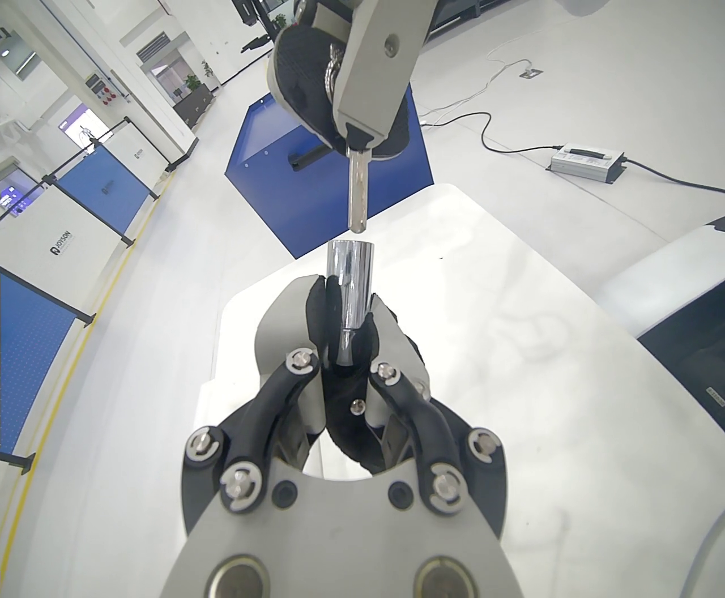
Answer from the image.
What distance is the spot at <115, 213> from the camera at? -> about 3.67 metres
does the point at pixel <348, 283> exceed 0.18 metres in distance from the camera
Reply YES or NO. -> NO
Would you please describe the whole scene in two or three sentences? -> A robotic gripper in the foreground holds a shiny metal cylinder over a white table, while a second robotic gripper above it holds a slim metal piece pointing towards the cylinder. Behind them are a large blue box-like object and a pale floor with a small silver device connected to black cables. On the left, blue and white partition panels stand along a yellow floor line in a bright indoor space.
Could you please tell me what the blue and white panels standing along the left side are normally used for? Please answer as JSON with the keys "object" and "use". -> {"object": "partition panels", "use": "separating or closing off areas of a floor"}
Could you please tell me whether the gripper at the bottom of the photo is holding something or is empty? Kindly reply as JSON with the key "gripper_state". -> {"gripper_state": "holding something"}
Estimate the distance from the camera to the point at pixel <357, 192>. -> about 0.11 metres
